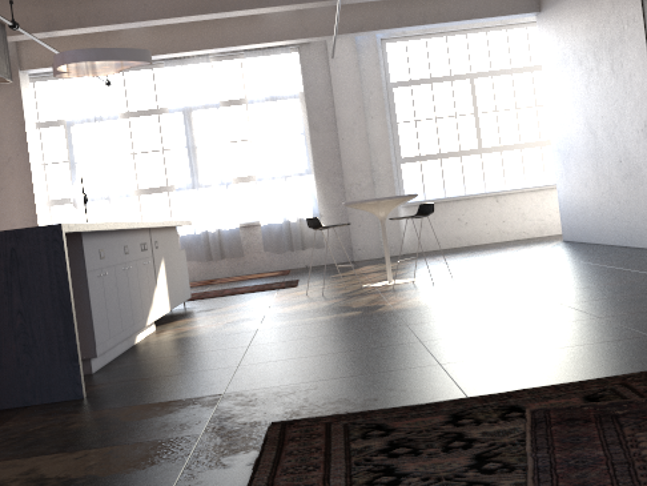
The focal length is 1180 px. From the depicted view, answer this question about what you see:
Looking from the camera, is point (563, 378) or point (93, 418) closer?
point (563, 378)

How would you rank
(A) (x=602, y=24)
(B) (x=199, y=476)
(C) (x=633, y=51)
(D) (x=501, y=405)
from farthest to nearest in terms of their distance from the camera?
(A) (x=602, y=24)
(C) (x=633, y=51)
(D) (x=501, y=405)
(B) (x=199, y=476)

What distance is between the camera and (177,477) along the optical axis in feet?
13.4

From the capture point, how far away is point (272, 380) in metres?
6.25

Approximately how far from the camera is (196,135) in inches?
797

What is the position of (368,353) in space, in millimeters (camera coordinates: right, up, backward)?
(262, -641, -6852)

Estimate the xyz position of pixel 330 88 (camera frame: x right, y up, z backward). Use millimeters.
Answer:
(129, 2647, -20202)

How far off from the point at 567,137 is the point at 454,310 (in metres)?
8.55

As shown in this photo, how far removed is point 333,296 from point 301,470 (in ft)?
27.2

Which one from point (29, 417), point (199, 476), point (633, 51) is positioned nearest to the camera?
point (199, 476)

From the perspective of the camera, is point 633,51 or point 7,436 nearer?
point 7,436

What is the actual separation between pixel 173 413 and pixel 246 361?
5.69 feet

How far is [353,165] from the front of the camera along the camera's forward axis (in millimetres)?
20106

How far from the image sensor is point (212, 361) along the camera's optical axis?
24.7 feet

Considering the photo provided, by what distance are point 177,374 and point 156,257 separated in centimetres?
397

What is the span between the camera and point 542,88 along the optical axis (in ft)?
67.3

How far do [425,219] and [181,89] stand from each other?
15.5 feet

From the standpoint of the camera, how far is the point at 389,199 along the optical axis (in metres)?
12.6

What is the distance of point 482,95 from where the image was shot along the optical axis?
67.3ft

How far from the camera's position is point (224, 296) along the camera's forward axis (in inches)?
573

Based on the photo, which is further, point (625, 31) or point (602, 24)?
point (602, 24)

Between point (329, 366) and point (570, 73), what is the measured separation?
1056 centimetres

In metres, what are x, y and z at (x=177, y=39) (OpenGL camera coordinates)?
(-2.13, 2.99, -17.45)
